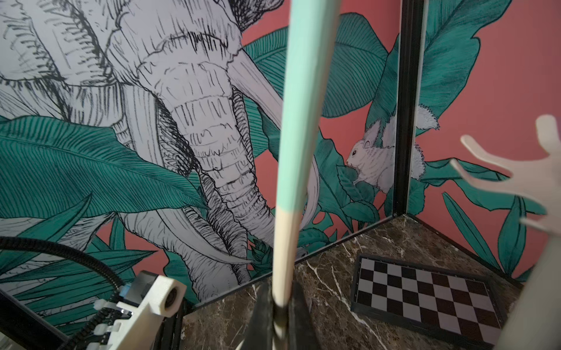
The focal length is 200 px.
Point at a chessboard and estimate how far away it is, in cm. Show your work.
Pixel: (441, 303)
Edges: (422, 332), (435, 267)
Size in the image = √((435 − 422)² + (332 − 267)²) = 66 px
Actual size ≈ 12.9 cm
Depth = focal length × actual size / size in the image = 200 × 12.9 / 66 = 39.1 cm
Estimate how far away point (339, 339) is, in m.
0.391
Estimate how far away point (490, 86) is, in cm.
37.1
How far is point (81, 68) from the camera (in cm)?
31.2
